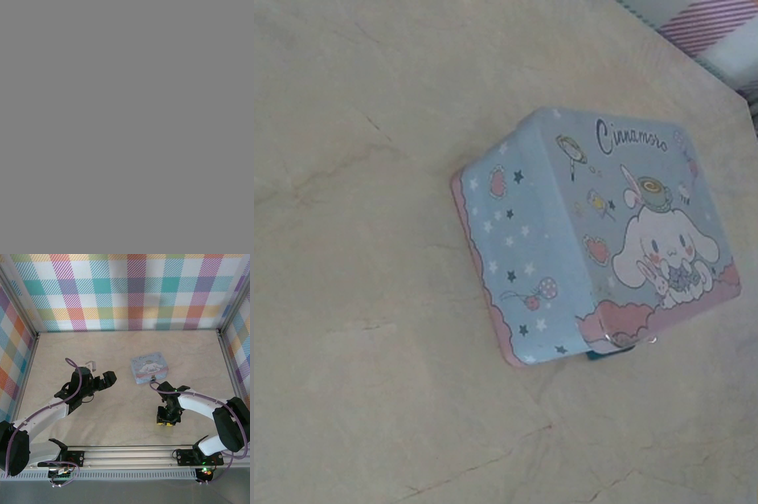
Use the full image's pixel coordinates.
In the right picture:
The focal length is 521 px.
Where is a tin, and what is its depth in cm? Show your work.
Pixel: (602, 227)
Opposite edges: (557, 109), (630, 346)
Size in the image = √((630 - 557)² + (346 - 109)²) = 248 px
Physical size ≈ 12.7 cm
Distance = focal length · physical size / size in the image = 521 · 12.7 / 248 = 26.7 cm
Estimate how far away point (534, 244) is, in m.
0.269
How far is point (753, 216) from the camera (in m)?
0.626
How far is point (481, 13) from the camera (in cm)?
38.1
